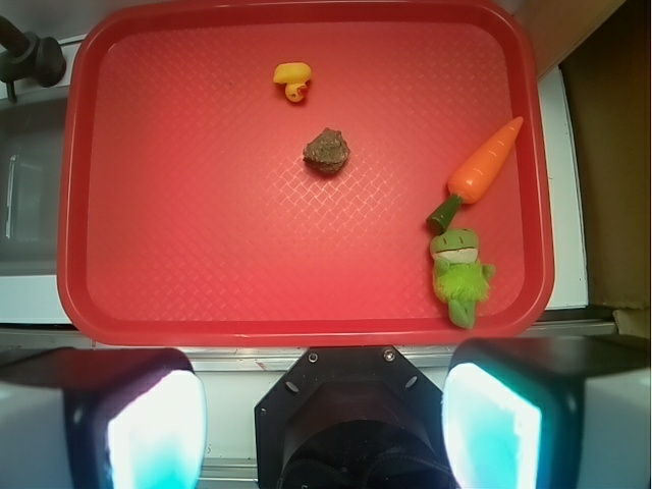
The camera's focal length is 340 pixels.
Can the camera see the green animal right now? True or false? true
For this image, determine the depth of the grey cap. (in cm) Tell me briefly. I don't see any grey cap in this image.
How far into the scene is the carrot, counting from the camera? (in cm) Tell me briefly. The depth is 27.3 centimetres.
